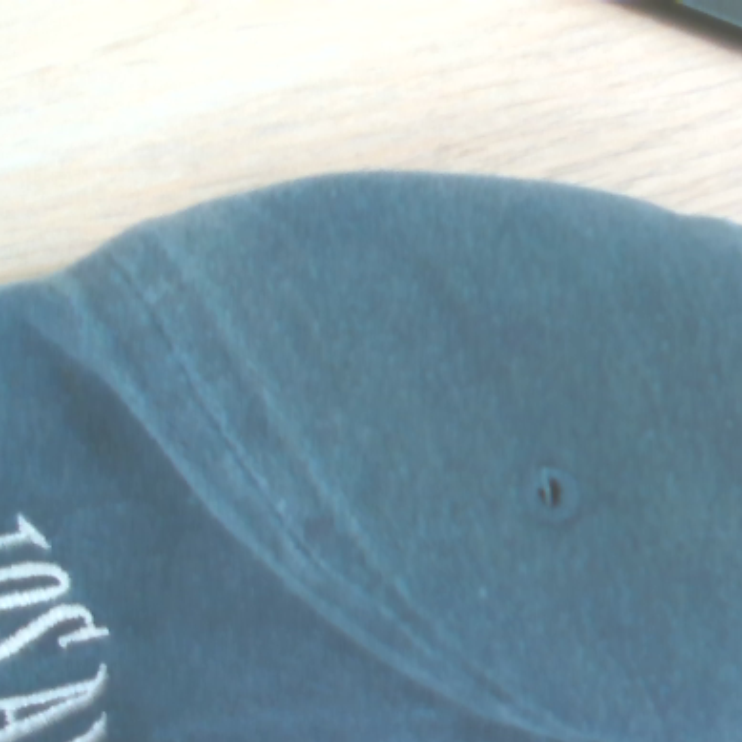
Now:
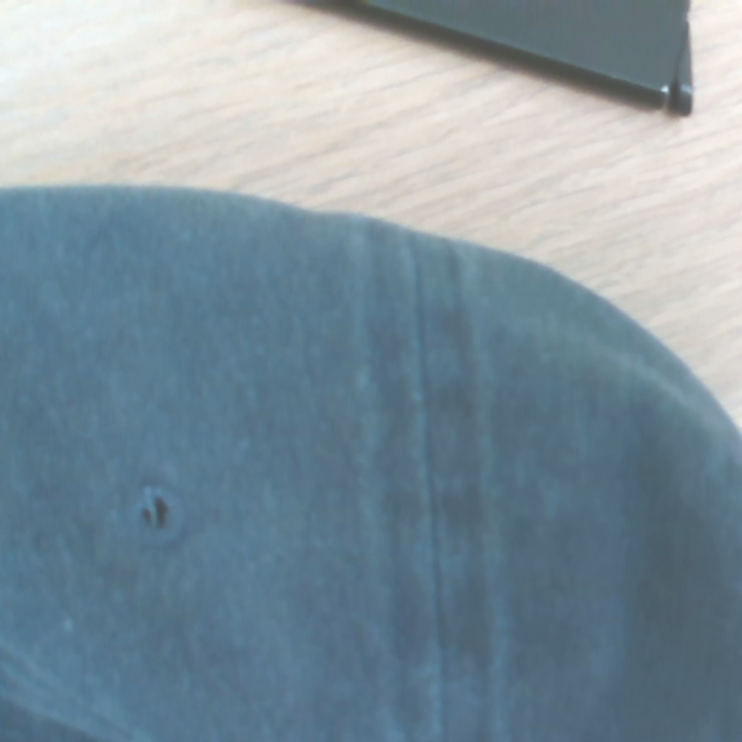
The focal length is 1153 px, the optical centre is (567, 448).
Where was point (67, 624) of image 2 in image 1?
[475, 591]
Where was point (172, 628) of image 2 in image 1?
[570, 602]
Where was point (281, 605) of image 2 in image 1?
[674, 589]
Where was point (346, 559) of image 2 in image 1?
[740, 551]
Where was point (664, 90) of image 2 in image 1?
out of view
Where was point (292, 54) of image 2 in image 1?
[608, 52]
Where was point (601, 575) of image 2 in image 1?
out of view
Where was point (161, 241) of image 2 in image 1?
[565, 236]
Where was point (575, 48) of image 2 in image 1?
out of view
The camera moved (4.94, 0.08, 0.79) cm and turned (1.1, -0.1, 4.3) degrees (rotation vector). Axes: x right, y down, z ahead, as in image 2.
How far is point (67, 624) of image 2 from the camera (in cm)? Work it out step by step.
Same point in image 1: (475, 591)
Lens distortion: small
Corrected for the turn = (475, 591) rotated by (-1.1, 0.1, -4.3) degrees = (489, 620)
Disparity in x = 489 - 67 = 422 px
Pixels from centre = 489 - 567 = -78 px
Depth = (focal length · move right - pixels from centre · move ahead) / disparity = (1153 · 4.94 - (-78) · 0.79) / 422 = (5695.82 - (-61.62)) / 422 = 5757.44 / 422 = 13.6 cm
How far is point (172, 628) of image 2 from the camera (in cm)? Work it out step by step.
Same point in image 1: (570, 602)
Lens distortion: small
Corrected for the turn = (570, 602) rotated by (-1.1, 0.1, -4.3) degrees = (584, 624)
Disparity in x = 584 - 172 = 412 px
Pixels from centre = 584 - 567 = 17 px
Depth = (focal length · move right - pixels from centre · move ahead) / disparity = (1153 · 4.94 - 17 · 0.79) / 412 = (5695.82 - 13.43) / 412 = 5682.39 / 412 = 13.8 cm
